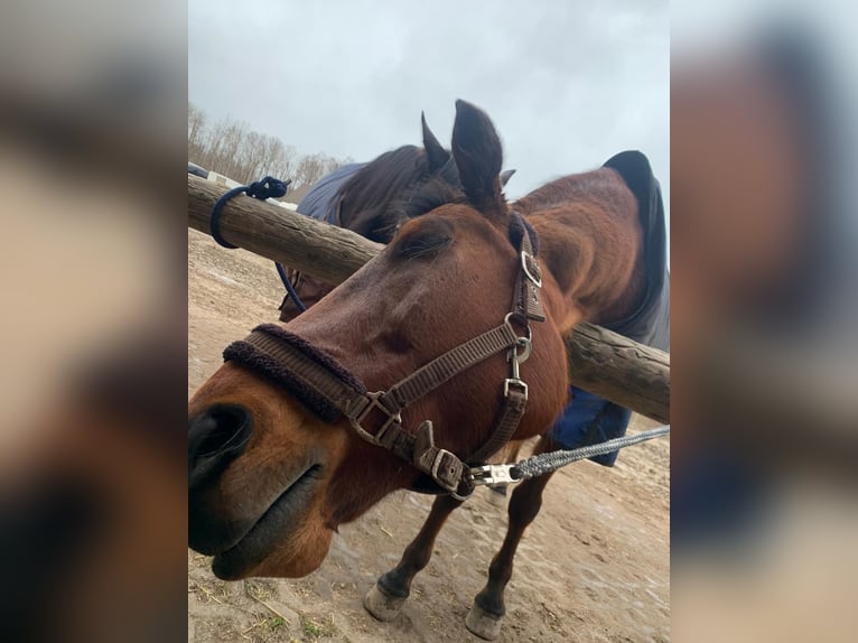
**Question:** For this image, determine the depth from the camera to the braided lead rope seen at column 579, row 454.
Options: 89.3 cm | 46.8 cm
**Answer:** 89.3 cm

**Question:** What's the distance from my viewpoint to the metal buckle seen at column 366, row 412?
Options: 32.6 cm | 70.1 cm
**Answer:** 70.1 cm

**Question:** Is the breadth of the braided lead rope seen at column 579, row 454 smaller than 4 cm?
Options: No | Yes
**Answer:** Yes

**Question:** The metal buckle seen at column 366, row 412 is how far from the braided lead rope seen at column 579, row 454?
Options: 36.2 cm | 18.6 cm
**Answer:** 36.2 cm

